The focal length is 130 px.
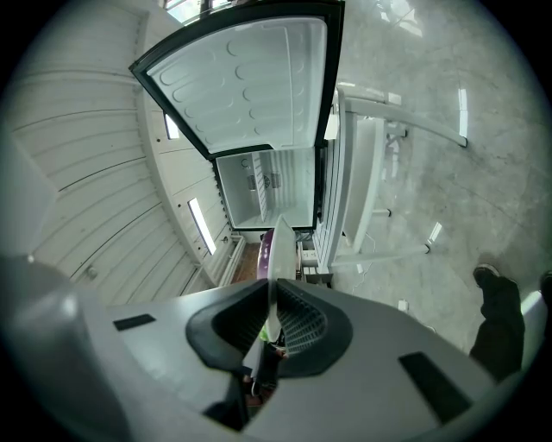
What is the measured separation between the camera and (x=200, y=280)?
2.483 meters

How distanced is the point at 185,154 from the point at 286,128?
2.740 meters

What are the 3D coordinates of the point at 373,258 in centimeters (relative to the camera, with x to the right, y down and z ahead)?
(55.7, 22.7, 61.2)

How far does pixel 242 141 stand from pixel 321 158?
349 millimetres

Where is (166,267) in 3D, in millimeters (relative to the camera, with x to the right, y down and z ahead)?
(-1780, 809, 1717)

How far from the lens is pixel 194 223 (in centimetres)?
247.7

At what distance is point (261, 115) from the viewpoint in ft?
1.041

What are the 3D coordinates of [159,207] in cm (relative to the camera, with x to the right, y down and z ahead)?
(-181.3, -16.8, 166.7)

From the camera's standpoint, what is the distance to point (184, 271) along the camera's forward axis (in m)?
2.098

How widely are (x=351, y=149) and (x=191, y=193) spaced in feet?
9.423

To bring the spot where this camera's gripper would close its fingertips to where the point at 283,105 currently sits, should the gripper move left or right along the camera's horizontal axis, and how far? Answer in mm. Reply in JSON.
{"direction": "right", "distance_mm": 30}

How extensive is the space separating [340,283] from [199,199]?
3.426 metres

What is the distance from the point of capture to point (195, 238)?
246.4cm

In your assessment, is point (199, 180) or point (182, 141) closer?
point (182, 141)

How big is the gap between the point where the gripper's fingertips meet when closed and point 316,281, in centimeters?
327.0

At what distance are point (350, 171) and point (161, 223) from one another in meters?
2.449

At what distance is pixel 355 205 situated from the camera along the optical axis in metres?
0.644

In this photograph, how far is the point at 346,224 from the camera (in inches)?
30.32

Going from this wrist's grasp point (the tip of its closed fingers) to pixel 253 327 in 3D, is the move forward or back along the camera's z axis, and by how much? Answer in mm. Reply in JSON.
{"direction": "back", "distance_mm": 23}

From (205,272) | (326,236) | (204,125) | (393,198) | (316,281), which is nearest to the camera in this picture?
(204,125)

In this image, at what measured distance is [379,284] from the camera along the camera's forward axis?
107.9 centimetres

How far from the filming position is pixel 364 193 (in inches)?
21.73

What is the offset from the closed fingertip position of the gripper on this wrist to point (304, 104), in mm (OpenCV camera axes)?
(84, -355, 169)

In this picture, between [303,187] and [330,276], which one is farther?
[330,276]

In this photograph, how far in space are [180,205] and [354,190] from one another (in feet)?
8.591

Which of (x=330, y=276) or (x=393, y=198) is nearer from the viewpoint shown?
(x=393, y=198)

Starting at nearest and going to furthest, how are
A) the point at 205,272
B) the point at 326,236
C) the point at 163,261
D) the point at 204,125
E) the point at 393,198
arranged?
the point at 204,125, the point at 326,236, the point at 393,198, the point at 163,261, the point at 205,272
